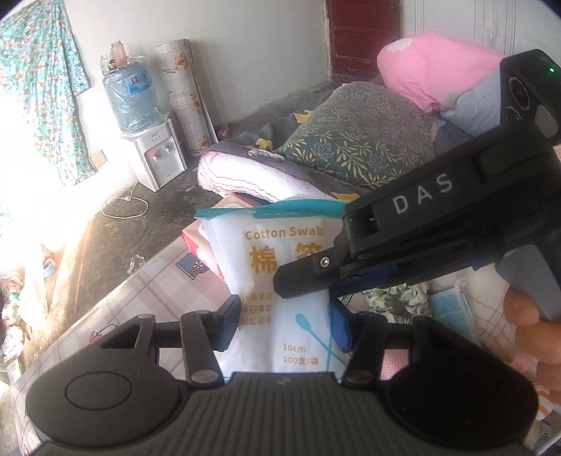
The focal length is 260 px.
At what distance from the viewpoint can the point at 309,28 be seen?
6.135ft

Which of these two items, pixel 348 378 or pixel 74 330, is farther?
pixel 74 330

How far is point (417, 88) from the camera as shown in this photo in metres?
0.56

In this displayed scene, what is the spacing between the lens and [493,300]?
0.23 m

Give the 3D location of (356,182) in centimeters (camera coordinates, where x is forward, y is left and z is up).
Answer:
(37.2, -10.8, 8.5)

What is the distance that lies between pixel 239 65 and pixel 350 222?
2023 millimetres

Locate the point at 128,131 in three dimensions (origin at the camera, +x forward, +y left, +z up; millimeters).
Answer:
(1165, 836, 586)

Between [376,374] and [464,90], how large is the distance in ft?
2.33

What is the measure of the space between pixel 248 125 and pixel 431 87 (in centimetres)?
155.0

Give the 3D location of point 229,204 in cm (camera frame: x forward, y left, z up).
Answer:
(40.2, 8.3, 5.5)

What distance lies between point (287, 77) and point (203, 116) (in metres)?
0.99

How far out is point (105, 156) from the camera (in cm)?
126.1

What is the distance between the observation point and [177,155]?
1.43 metres

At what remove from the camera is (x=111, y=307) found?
358 millimetres

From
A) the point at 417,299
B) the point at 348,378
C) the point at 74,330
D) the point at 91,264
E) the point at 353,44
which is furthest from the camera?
the point at 353,44

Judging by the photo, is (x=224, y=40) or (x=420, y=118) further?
(x=224, y=40)

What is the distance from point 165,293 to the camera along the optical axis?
0.37 meters

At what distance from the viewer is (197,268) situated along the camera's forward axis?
39.5 cm

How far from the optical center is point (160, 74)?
1.20m

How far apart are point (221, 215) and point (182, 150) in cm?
152.4

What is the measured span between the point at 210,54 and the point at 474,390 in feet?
6.36

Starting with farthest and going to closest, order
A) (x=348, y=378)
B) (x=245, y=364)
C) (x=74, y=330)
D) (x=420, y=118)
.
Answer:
(x=420, y=118) > (x=74, y=330) > (x=245, y=364) > (x=348, y=378)
